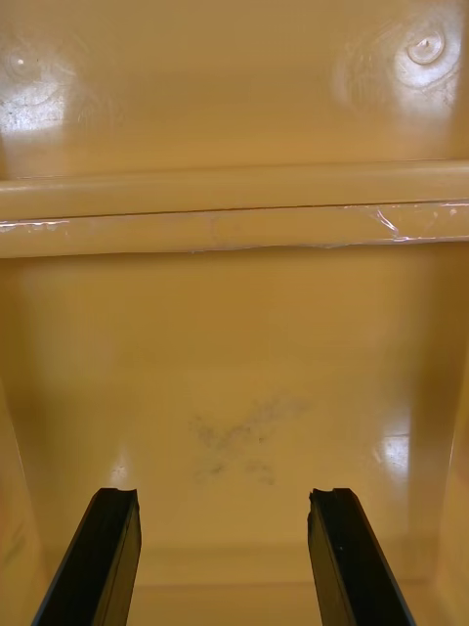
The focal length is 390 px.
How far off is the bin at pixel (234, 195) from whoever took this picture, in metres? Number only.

0.154

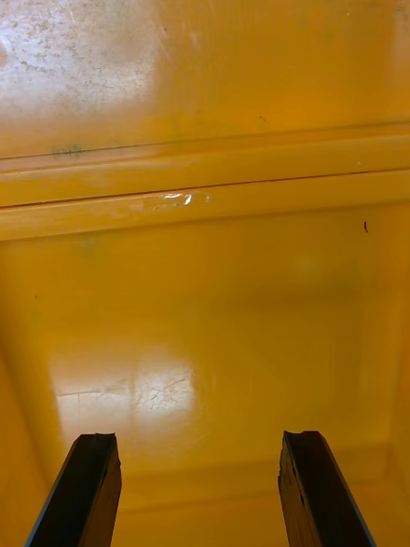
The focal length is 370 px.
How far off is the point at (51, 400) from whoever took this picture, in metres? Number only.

0.281

